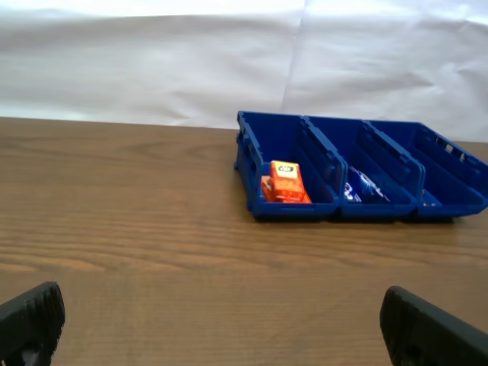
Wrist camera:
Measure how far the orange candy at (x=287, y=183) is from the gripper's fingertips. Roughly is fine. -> around 31 centimeters
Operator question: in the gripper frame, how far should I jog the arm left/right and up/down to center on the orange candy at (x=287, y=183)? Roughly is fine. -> right by 7 centimeters, down by 10 centimeters
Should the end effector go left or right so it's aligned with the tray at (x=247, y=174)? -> right
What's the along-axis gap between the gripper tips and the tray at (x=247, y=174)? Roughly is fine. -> around 32 centimeters
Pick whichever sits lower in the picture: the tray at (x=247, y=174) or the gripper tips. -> the gripper tips
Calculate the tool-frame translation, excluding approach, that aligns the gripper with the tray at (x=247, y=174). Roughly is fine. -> right by 2 centimeters, down by 11 centimeters
